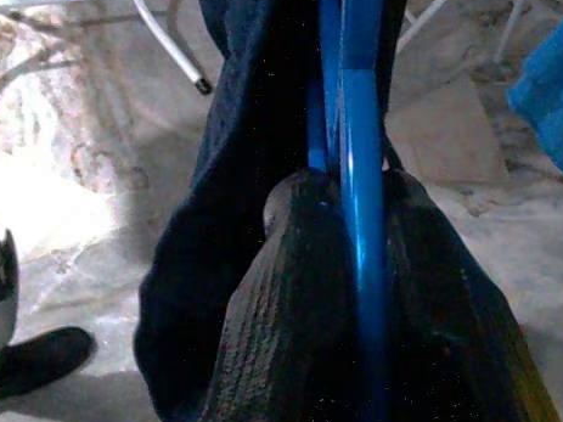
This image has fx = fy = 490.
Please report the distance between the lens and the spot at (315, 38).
4.2 inches.
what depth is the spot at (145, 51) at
41.5 inches.
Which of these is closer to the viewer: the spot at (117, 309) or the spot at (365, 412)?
The spot at (365, 412).
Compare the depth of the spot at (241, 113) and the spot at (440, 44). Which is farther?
The spot at (440, 44).
